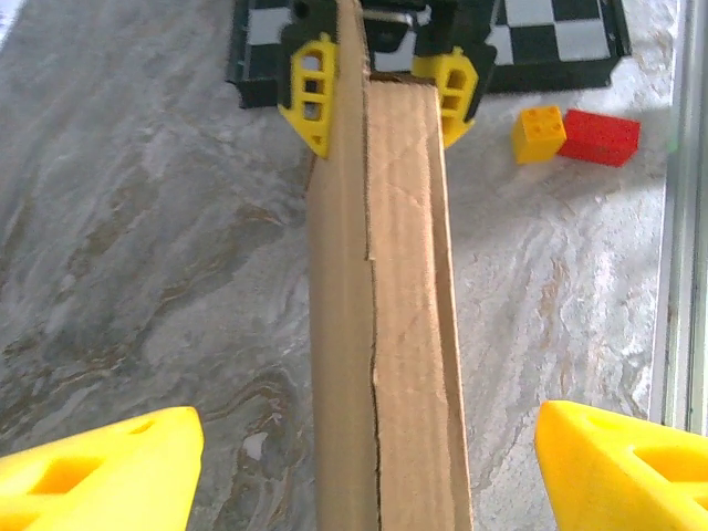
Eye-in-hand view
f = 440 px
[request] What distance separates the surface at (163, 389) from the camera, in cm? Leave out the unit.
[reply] 36.7
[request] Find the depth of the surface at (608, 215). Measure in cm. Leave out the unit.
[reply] 37.0
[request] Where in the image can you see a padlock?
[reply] can't see any padlock
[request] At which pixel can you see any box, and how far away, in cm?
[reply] (382, 332), 17.2 cm
